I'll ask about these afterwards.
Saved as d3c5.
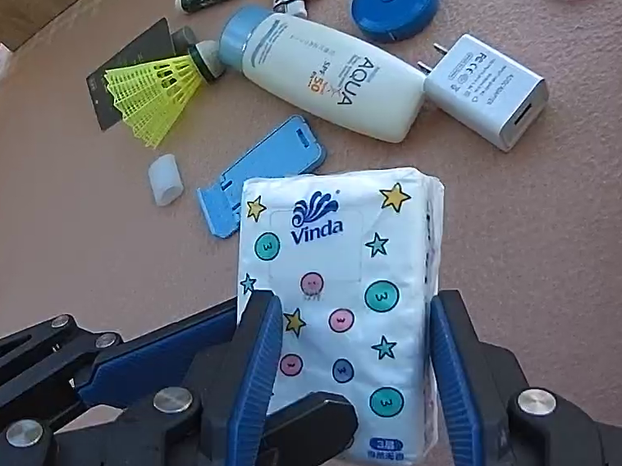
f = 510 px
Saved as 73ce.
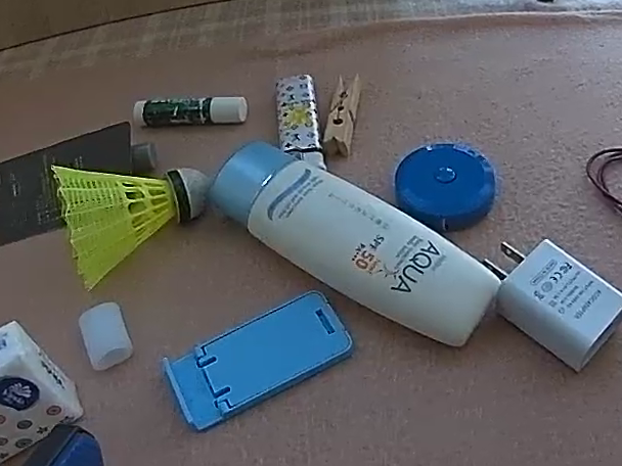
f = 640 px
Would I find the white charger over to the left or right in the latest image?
right
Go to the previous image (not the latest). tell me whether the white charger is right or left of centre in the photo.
right
